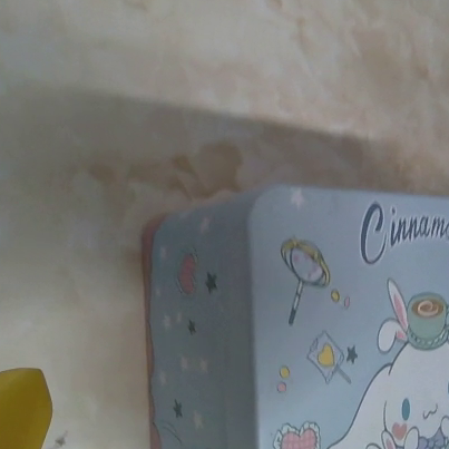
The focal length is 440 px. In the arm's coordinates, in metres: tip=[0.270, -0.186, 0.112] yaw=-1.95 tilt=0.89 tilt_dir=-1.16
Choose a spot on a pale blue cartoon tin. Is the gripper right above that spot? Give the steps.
Pale blue cartoon tin: at (329, 331)
Spot straight below the gripper: (95, 347)
Error right in the image ~ 0.046 m
Error up in the image ~ 0.010 m
Image right, in the arm's axes = (cos(yaw), sin(yaw)) = (cos(-1.95), sin(-1.95)) = (-0.370, -0.929)
Image up, in the arm's axes = (-sin(yaw), cos(yaw)) = (0.929, -0.370)
Move = error right * image right + error up * image up = 0.046 * (-0.370, -0.929) + 0.010 * (0.929, -0.370) = (-0.008, -0.046) m
Goal = tip + move = (0.270, -0.186) + (-0.008, -0.046) = (0.262, -0.232) m
Distance to move = sqrt((-0.008)**2 + (-0.046)**2) = 0.047 m
Lined up (within 0.02 m)? 0.047 >= 0.02, so no
